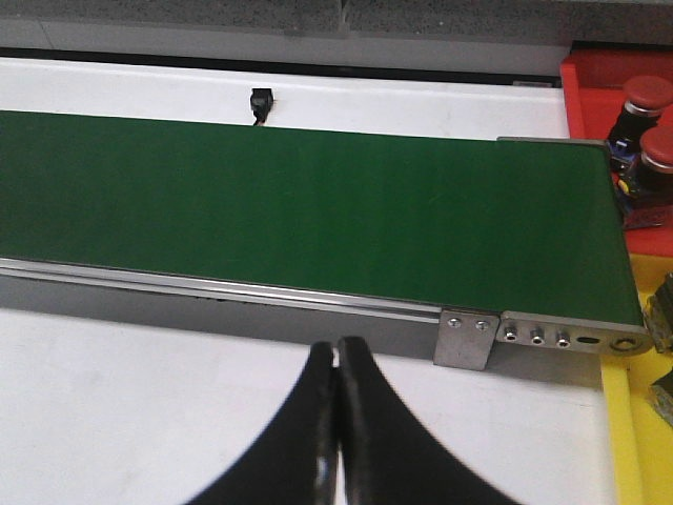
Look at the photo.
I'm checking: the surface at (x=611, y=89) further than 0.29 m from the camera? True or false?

True

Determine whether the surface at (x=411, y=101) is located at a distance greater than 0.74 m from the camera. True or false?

False

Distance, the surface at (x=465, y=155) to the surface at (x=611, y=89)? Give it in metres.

0.241

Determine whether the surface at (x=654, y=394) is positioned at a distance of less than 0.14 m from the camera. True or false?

False

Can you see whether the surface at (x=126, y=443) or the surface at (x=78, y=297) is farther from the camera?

surface at (x=78, y=297)

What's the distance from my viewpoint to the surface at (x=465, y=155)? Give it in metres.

0.375

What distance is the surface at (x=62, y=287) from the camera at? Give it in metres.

0.409

